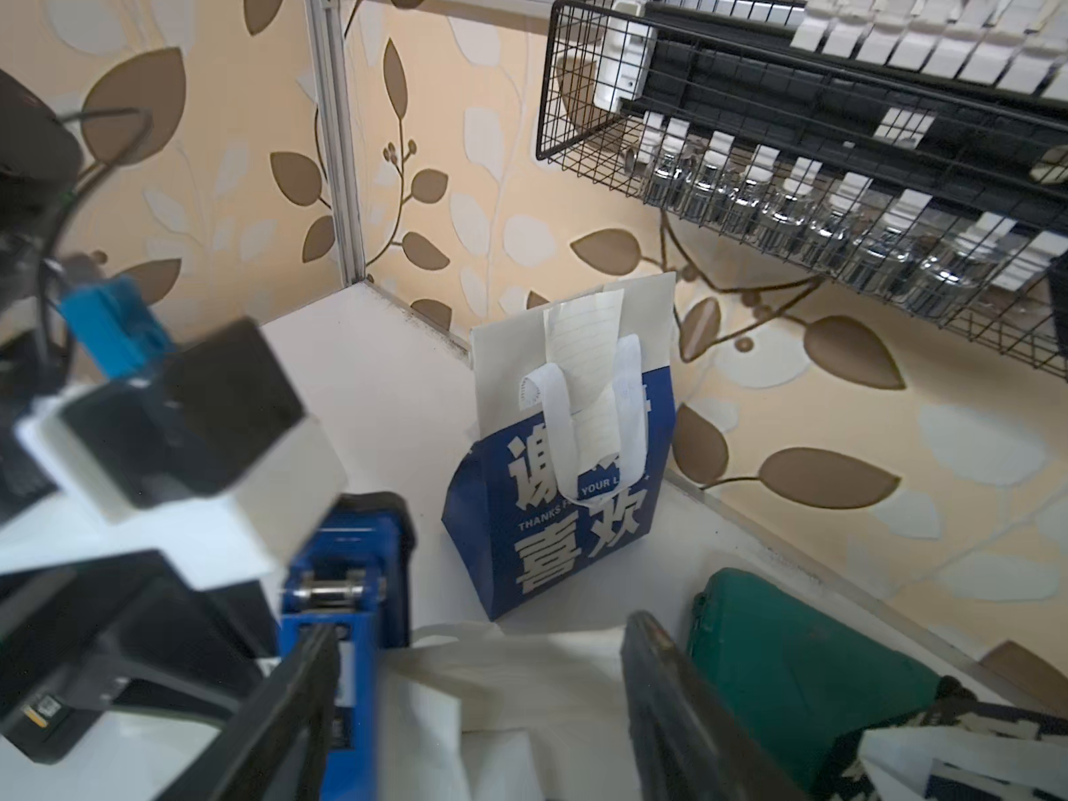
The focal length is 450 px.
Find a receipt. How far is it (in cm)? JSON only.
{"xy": [584, 321], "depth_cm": 33.3}
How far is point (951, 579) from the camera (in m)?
0.421
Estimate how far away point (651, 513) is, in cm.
45.7
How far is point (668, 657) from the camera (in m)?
0.080
